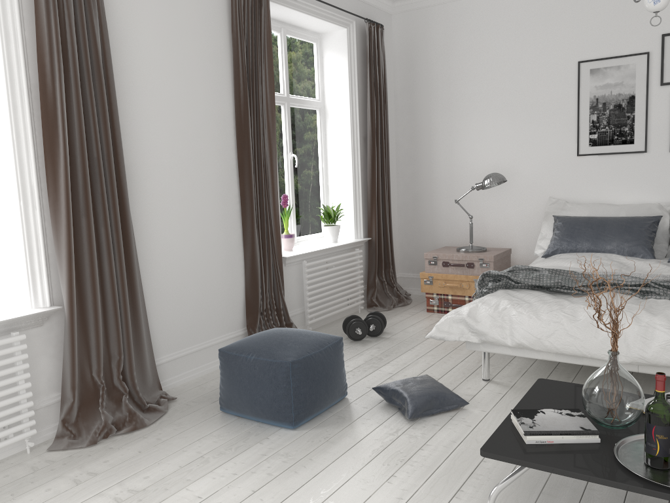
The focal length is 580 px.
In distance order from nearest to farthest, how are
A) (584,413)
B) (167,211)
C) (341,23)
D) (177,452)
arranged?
(584,413) < (177,452) < (167,211) < (341,23)

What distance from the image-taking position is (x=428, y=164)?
5.92 metres

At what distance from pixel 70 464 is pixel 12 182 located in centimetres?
139

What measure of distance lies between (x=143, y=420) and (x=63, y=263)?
918mm

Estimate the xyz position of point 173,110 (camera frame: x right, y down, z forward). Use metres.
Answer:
(-1.01, -0.88, 3.61)

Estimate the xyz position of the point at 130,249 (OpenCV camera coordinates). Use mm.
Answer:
(-1135, -9, 3220)

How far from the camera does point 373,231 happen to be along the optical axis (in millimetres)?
5562

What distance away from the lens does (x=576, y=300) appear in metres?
3.32

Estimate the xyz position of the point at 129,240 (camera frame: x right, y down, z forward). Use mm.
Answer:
(-1139, -60, 3211)

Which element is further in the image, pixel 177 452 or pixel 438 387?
pixel 438 387

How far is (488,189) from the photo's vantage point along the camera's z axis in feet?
18.4

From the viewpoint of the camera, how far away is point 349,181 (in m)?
5.49

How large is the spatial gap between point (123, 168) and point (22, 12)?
2.86 ft

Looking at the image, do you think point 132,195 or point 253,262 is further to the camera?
point 253,262

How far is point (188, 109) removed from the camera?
371 cm

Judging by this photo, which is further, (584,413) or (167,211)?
(167,211)

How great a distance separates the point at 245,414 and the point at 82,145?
162cm

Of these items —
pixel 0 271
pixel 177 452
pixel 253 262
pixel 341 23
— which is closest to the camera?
pixel 177 452

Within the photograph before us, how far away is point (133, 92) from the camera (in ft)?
11.0

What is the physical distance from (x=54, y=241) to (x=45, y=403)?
0.83 m

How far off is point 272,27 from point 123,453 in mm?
3580

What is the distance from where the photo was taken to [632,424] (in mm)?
2082

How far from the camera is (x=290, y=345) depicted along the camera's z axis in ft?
10.1
